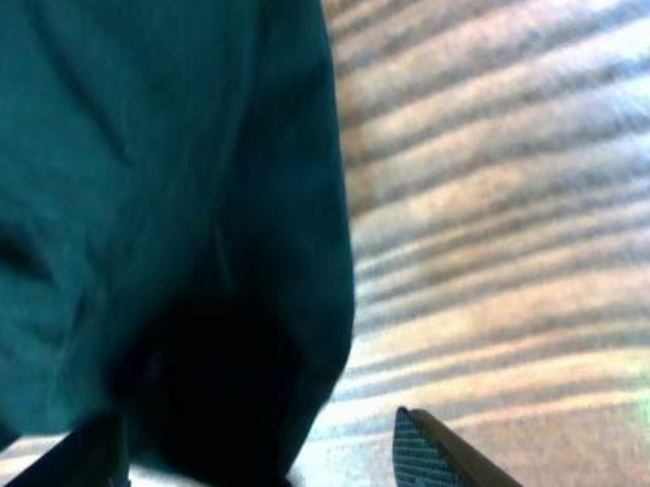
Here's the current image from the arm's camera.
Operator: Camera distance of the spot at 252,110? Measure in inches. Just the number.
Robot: 3.2
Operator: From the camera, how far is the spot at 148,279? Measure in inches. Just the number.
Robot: 4.1
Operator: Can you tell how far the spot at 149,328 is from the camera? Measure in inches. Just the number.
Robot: 4.5
